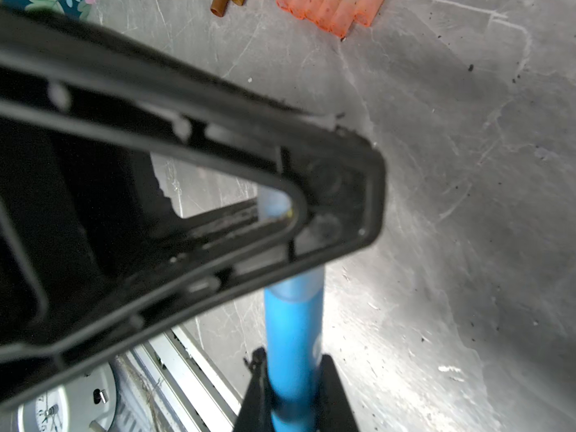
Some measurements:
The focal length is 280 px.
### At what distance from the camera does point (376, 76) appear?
20.5 cm

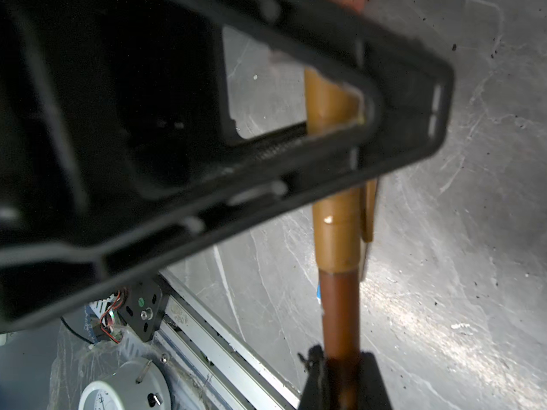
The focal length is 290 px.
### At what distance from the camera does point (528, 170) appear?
15.1 cm

